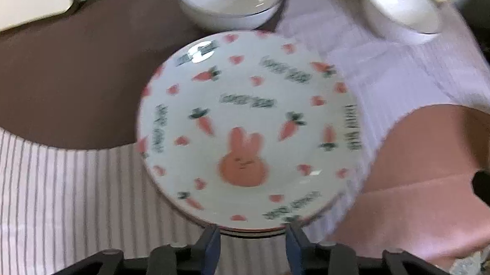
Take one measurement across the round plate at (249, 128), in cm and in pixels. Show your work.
Physical size ≈ 19.6 cm
Edges: (144, 90), (349, 172)
Size in pixels = √((349 − 144)² + (172 − 90)²) = 221 px
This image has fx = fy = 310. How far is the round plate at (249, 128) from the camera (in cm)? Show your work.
Depth = focal length × physical size ÷ size in pixels = 310 × 19.6 ÷ 221 = 27.5 cm
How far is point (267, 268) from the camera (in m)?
0.27
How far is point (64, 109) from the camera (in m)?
0.30
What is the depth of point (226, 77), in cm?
29.5
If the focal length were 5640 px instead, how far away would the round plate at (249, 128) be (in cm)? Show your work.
Depth = focal length × physical size ÷ size in pixels = 5640 × 19.6 ÷ 221 = 500.2 cm
